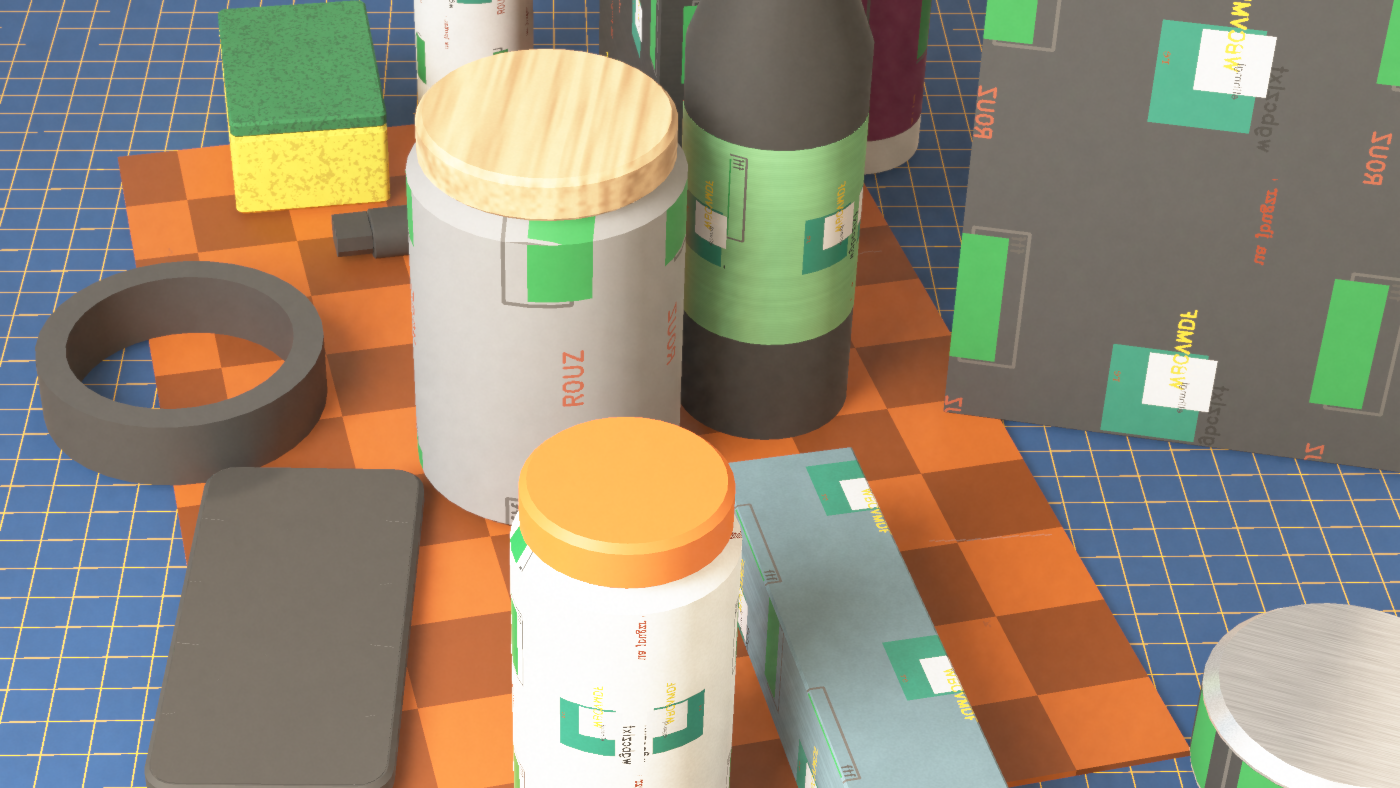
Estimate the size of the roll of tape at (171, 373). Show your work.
Real size ≈ 9.4 cm
Opposite edges: (39, 385), (325, 361)
Apparent size = √((325 - 39)² + (385 - 361)²) = 287 px
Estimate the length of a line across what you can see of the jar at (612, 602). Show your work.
Real size ≈ 5.9 cm
Opposite edges: (511, 602), (738, 602)
Apparent size = 738 - 511 = 227 px
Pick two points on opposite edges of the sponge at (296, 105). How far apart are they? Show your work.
Real size ≈ 5.8 cm
Opposite edges: (227, 112), (383, 98)
Apparent size = √((383 - 227)² + (112 - 98)²) = 157 px
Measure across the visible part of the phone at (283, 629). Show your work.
Real size ≈ 7.2 cm
Opposite edges: (176, 618), (408, 643)
Apparent size = √((408 - 176)² + (643 - 618)²) = 233 px
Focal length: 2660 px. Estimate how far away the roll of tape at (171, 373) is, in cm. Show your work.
Distance from the camera = focal length · real size / apparent size = 2660 · 9.4 / 287 = 87.1 cm
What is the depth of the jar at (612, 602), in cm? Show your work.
Distance from the camera = focal length · real size / apparent size = 2660 · 5.9 / 227 = 69.1 cm
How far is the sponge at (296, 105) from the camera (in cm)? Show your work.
Distance from the camera = focal length · real size / apparent size = 2660 · 5.8 / 157 = 98.3 cm
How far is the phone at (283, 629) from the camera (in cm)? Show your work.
Distance from the camera = focal length · real size / apparent size = 2660 · 7.2 / 233 = 82.2 cm
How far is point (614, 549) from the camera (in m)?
0.667
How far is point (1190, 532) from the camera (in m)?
0.874
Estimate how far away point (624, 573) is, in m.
0.670
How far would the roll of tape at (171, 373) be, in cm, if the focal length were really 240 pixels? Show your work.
Distance from the camera = focal length · real size / apparent size = 240 · 9.4 / 287 = 7.9 cm
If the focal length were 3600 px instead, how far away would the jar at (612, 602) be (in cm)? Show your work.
Distance from the camera = focal length · real size / apparent size = 3600 · 5.9 / 227 = 93.6 cm
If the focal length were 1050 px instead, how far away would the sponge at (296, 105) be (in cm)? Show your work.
Distance from the camera = focal length · real size / apparent size = 1050 · 5.8 / 157 = 38.8 cm
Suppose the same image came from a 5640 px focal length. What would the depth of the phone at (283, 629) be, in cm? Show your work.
Distance from the camera = focal length · real size / apparent size = 5640 · 7.2 / 233 = 174.3 cm
